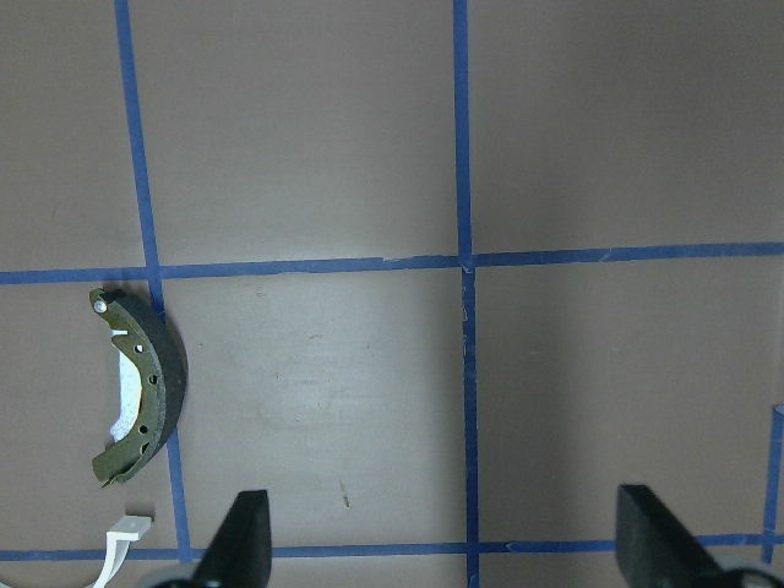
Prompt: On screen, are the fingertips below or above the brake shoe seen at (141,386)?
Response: below

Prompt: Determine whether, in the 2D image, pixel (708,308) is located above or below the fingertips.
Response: above

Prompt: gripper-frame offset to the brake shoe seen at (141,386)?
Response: left 20.7 cm, down 4.1 cm, forward 26.6 cm

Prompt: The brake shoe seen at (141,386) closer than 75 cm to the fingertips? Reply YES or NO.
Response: YES

